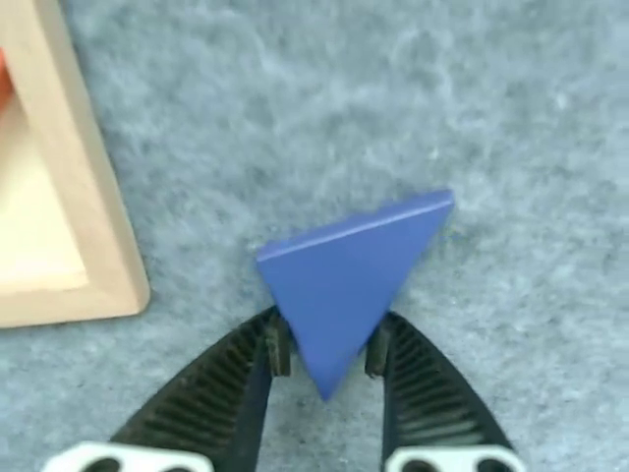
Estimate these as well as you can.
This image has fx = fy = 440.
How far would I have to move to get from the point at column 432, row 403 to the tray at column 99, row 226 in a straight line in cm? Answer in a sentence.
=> I'd say 8.8 centimeters.
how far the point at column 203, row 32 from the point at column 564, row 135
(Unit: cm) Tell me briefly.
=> Straight line: 8.7 centimeters.
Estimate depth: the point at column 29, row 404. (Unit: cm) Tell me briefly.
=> Depth: 14.3 centimeters.
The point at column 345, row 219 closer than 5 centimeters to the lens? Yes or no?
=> No.
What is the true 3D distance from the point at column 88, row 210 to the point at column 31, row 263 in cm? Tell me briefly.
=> approx 2.5 centimeters
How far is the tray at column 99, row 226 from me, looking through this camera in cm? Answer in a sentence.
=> The depth is 11.1 centimeters.
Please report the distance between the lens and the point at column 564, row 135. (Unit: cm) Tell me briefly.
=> Roughly 10.6 centimeters from the viewpoint.
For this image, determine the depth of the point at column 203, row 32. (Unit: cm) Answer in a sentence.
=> The camera is 9.9 centimeters from the point at column 203, row 32.
